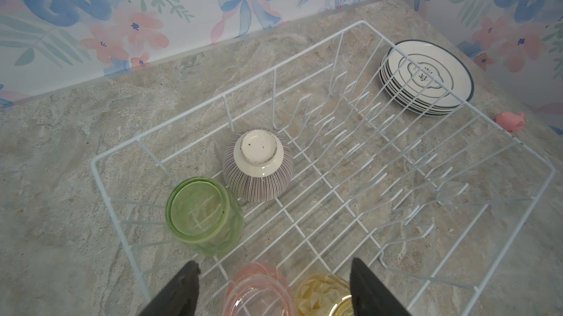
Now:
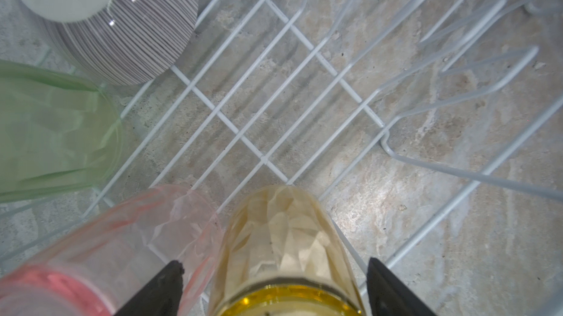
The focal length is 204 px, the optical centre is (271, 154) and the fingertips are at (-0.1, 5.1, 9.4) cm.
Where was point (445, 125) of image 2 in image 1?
[412, 254]
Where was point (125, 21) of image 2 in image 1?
[274, 179]
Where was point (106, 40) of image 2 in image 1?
[263, 184]
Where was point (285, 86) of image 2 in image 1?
[329, 218]
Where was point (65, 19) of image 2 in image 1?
[253, 176]
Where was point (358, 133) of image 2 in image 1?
[366, 250]
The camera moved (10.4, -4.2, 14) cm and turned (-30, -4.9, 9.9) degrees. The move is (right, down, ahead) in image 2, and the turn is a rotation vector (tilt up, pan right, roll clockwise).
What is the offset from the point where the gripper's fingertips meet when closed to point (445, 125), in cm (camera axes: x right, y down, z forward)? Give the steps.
Match in image 1: (412, 254)
Lens distortion: small, but non-square pixels can throw off triangulation
Depth by eye ≈ 17.2 cm
Right of the camera = (x − centre x) × depth / focal length = (445 − 271) × 17.2 / 204 = 14.7 cm
Down from the camera = (y − centre y) × depth / focal length = (125 − 154) × 17.2 / 204 = -2.4 cm
From the fingertips = (right, down, depth) − fingertips = (14.7, -2.4, 17.2) − (-0.1, 5.1, 9.4) = (14.8, -7.5, 7.8) cm
Would closing now pinch that exact spot? no
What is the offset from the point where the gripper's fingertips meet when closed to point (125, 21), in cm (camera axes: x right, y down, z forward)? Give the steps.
Match in image 1: (274, 179)
Lens distortion: small
Without the rotation = (274, 179) rotated by (30, 4.9, -9.9) degrees = (287, 65)
Parallax in x = 287 − 125 = 162 px
Pixels from centre = 287 − 271 = 16 px
Depth = (focal length × move right − pixels from centre × move ahead) / parallax = (204 × 10.4 − 16 × 14) / 162 = (2121.6 − 224) / 162 = 1897.6 / 162 = 11.7 cm
Right of the camera ≈ -8.4 cm
Down from the camera ≈ -7.2 cm
From the fingertips = (right, down, depth) − fingertips = (-8.4, -7.2, 11.7) − (-0.1, 5.1, 9.4) = (-8.3, -12.3, 2.3) cm
Would closing now pinch that exact spot? no
